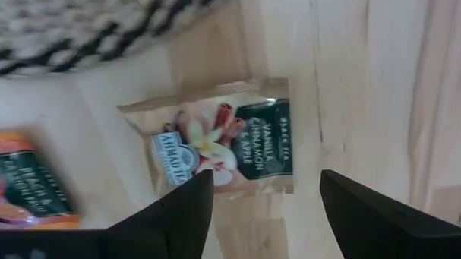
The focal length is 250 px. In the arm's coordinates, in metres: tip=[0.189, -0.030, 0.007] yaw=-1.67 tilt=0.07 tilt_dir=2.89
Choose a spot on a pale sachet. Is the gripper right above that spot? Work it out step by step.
Pale sachet: pixel (224, 141)
Where the gripper would land: (265, 155)
Error right in the image: about -0.021 m
Error up in the image: about 0.008 m
Image right, in the arm's axes = (cos(yaw), sin(yaw)) = (cos(-1.67), sin(-1.67)) = (-0.099, -0.995)
Image up, in the arm's axes = (-sin(yaw), cos(yaw)) = (0.995, -0.099)
Move = error right * image right + error up * image up = -0.021 * (-0.099, -0.995) + 0.008 * (0.995, -0.099) = (0.010, 0.020) m
New position = tip + move = (0.189, -0.030) + (0.010, 0.020) = (0.199, -0.010) m
Distance to move = sqrt(0.010^2 + 0.020^2) = 0.022 m
Lined up (within 0.02 m)? 0.022 >= 0.02, so no
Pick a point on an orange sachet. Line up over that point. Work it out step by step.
Orange sachet: pixel (30, 190)
Where the gripper would land: (265, 155)
Error right in the image: about -0.127 m
Error up in the image: about -0.021 m
Image right, in the arm's axes = (cos(yaw), sin(yaw)) = (cos(-1.67), sin(-1.67)) = (-0.099, -0.995)
Image up, in the arm's axes = (-sin(yaw), cos(yaw)) = (0.995, -0.099)
Move = error right * image right + error up * image up = -0.127 * (-0.099, -0.995) + (-0.021) * (0.995, -0.099) = (-0.008, 0.128) m
New position = tip + move = (0.189, -0.030) + (-0.008, 0.128) = (0.181, 0.098) m
Distance to move = sqrt((-0.008)^2 + 0.128^2) = 0.128 m
Lined up to begin with (within 0.02 m)? 0.128 >= 0.02, so no
